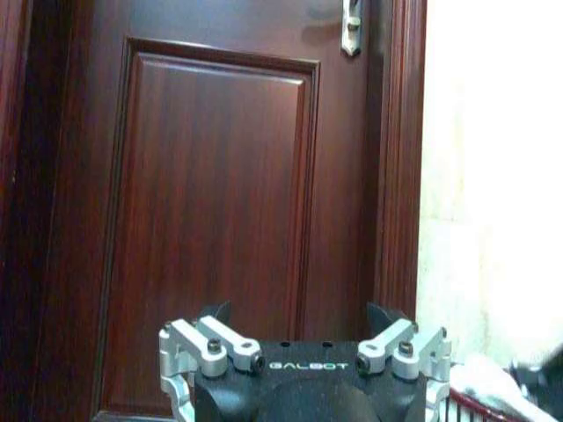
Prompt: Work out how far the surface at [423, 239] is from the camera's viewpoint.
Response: approximately 55.7 cm

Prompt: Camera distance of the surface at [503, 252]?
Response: approximately 56.6 cm

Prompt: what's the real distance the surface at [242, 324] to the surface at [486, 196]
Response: approximately 54.2 cm

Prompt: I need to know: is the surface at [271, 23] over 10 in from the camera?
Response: yes

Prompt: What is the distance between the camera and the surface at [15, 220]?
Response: approximately 52.0 cm

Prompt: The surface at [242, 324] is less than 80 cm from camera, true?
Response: yes

